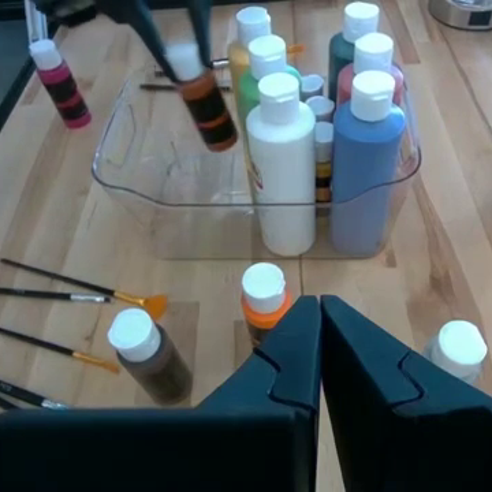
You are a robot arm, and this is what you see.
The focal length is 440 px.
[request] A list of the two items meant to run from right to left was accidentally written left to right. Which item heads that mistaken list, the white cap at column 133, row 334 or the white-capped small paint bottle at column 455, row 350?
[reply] The white cap
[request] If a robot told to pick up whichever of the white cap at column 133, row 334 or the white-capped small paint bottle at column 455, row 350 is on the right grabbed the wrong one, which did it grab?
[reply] The white cap
